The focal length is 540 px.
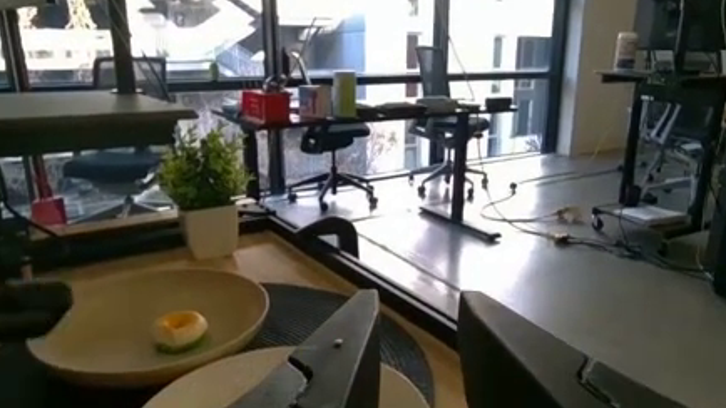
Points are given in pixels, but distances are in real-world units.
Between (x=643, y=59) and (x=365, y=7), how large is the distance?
1955 millimetres

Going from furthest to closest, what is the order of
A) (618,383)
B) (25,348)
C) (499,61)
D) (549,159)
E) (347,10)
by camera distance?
(549,159)
(499,61)
(347,10)
(25,348)
(618,383)

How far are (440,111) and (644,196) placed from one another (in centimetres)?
192.3

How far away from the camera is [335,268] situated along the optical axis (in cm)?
65.9

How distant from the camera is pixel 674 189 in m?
4.060

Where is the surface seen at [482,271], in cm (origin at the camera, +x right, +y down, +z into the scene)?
(65.5, 37.2, 294.9)

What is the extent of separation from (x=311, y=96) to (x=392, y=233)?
1188 millimetres

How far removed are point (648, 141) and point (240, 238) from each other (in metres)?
3.932

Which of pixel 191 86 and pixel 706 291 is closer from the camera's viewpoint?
pixel 706 291

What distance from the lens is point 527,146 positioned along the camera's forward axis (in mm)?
5269

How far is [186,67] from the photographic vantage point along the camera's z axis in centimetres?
343.8

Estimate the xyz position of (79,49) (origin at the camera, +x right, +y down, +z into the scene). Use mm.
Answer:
(-1599, -871, 3104)

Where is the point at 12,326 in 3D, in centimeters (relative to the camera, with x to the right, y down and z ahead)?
(-20.8, 7.3, 32.2)

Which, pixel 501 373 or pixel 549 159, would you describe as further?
pixel 549 159

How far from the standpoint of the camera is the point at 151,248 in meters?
0.733

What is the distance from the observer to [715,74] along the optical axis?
129.52 inches

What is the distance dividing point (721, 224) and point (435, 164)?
1991mm

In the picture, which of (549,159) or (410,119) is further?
(549,159)

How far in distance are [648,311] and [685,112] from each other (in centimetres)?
182.5

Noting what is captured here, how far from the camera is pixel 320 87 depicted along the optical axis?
2.716 metres

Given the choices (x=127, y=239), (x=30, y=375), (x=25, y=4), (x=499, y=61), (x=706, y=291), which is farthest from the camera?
(x=499, y=61)

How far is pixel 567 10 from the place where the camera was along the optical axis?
5.010 metres

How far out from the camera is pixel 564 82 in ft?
16.949
